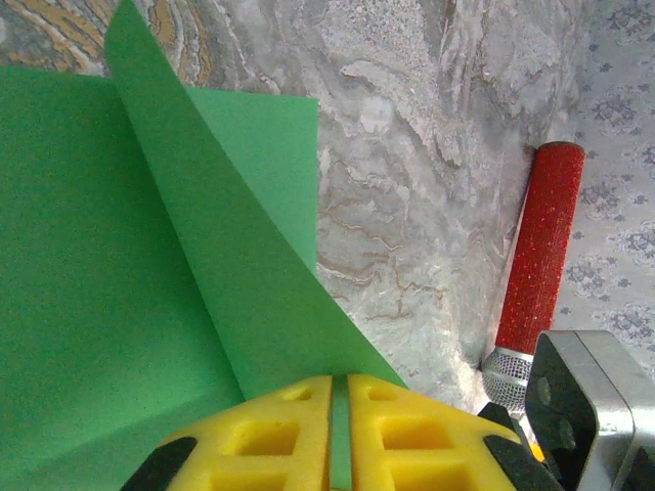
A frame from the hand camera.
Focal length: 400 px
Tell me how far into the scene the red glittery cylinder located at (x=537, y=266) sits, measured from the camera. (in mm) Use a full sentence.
In camera coordinates, the red glittery cylinder located at (x=537, y=266) has a depth of 329 millimetres.
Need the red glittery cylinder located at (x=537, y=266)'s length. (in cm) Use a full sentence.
In real life, the red glittery cylinder located at (x=537, y=266) is about 18 centimetres long.
